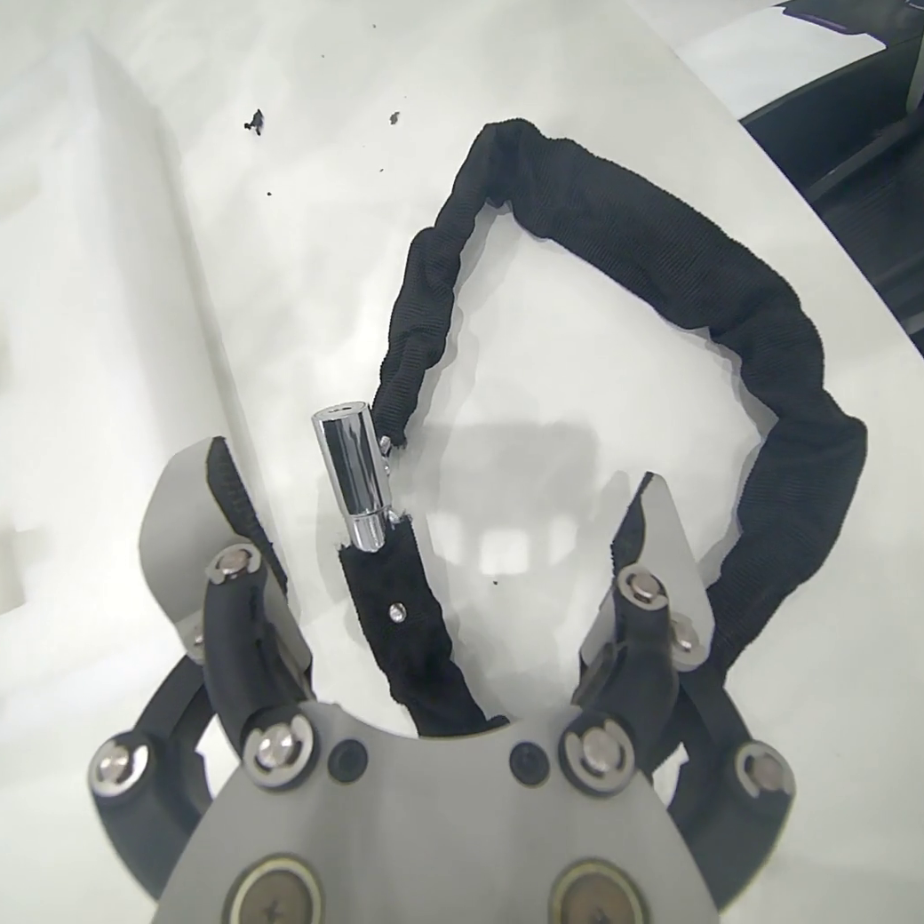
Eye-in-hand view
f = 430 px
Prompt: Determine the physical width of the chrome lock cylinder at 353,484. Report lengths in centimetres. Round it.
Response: Roughly 2 centimetres.

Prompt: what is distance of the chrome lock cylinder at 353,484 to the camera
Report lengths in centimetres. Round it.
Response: About 14 centimetres.

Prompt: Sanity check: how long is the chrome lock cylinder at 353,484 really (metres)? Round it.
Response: Best guess, 0.05 metres.

